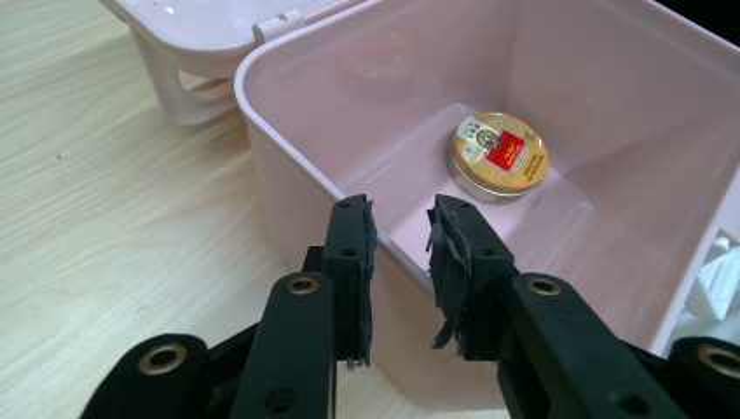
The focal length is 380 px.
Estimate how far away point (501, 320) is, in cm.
7.5
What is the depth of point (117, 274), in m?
0.21
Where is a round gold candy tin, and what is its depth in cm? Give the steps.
Pixel: (496, 154)
Edge pixels: (456, 131), (536, 185)
Size in the image = sqrt((536 - 456)**2 + (185 - 131)**2) = 97 px
Actual size ~ 6.5 cm
Depth = focal length * actual size / size in the image = 380 * 6.5 / 97 = 25.5 cm
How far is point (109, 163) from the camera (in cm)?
24.8
